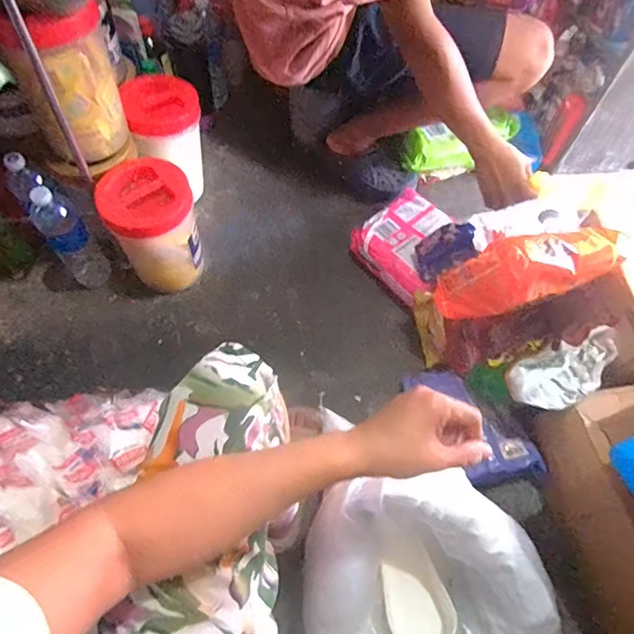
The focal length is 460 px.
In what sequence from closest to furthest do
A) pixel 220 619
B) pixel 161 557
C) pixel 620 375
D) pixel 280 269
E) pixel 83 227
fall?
pixel 161 557 → pixel 220 619 → pixel 620 375 → pixel 83 227 → pixel 280 269

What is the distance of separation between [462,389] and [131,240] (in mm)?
653

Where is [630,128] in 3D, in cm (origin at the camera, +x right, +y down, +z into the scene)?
(70.8, -42.7, 109.4)

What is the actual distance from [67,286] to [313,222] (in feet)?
1.893

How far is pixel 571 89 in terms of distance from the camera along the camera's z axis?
1077 millimetres

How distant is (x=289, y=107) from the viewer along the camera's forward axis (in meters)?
1.156

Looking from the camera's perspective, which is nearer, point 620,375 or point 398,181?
point 620,375

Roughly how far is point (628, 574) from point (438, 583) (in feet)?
0.920

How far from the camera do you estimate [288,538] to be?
0.746 m

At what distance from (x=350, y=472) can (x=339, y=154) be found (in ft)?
3.087

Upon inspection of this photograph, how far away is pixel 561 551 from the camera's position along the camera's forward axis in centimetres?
78.3

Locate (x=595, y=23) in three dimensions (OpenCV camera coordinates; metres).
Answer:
(0.565, -0.599, 0.984)

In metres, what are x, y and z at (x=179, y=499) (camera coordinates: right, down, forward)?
(-0.102, 0.134, 0.327)

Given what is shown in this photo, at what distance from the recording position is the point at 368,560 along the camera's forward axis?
0.550 meters

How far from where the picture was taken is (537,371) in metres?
0.702

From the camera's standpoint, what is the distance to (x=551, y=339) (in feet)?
2.703

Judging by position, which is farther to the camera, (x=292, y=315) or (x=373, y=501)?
(x=292, y=315)

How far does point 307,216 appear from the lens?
3.681 ft

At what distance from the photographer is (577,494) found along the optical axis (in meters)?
0.747

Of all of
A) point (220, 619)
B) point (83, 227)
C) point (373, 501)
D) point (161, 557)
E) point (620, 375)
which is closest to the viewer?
point (161, 557)

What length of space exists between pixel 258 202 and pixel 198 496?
0.908m

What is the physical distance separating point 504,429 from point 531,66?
0.658m

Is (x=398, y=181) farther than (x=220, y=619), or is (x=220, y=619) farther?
(x=398, y=181)
